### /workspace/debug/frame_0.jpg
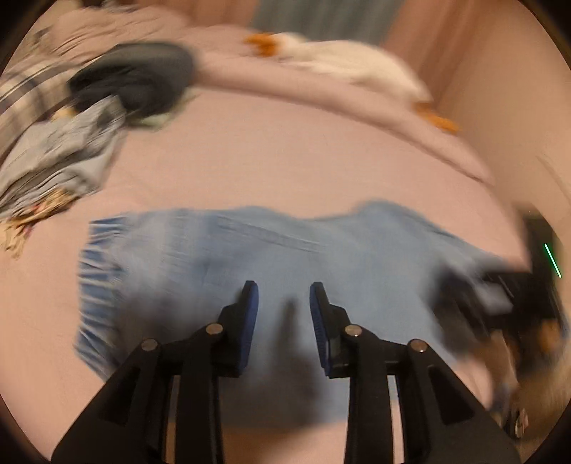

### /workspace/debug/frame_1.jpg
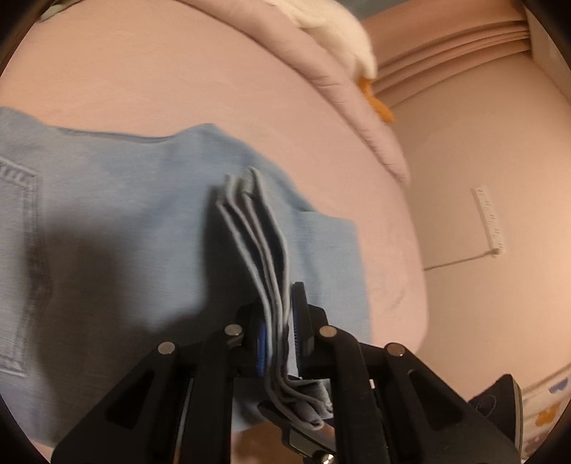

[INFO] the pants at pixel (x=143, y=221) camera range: 0.098 m
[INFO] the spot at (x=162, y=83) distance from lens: 0.132 m
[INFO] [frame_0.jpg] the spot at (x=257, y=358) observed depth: 0.112 m
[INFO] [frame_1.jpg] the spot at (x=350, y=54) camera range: 0.405 m
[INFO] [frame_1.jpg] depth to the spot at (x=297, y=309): 0.094 m
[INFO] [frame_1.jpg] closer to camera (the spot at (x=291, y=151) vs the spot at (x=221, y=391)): The spot at (x=221, y=391)
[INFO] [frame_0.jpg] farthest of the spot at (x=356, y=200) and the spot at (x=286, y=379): The spot at (x=356, y=200)
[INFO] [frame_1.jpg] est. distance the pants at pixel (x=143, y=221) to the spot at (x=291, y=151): 0.186 m
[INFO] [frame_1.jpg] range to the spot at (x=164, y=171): 0.112 m
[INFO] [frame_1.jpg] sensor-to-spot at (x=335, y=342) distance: 0.071 m
